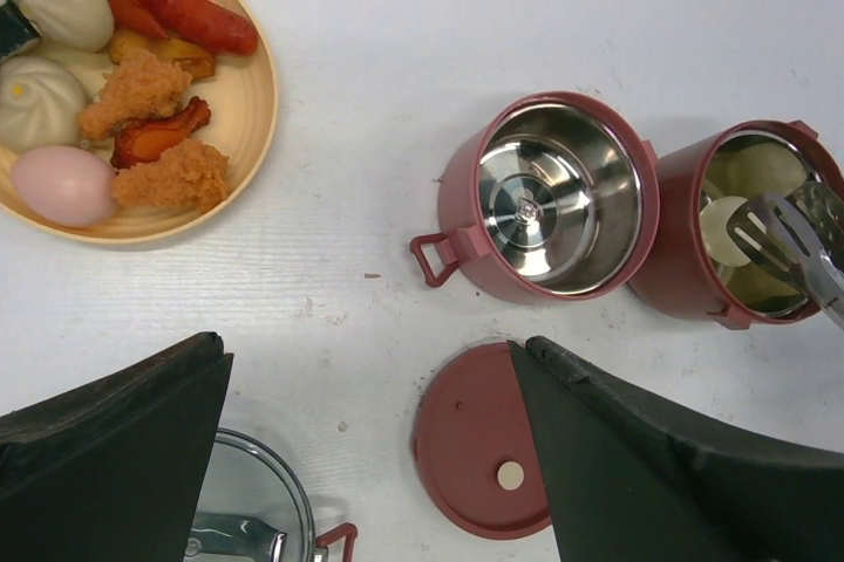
Operator: Which way should the gripper move sideways to line up with the food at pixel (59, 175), left or right?
Robot: left
Operator: right or left: where does the yellow plate at pixel (238, 93) have to go to get to the food?
Robot: left
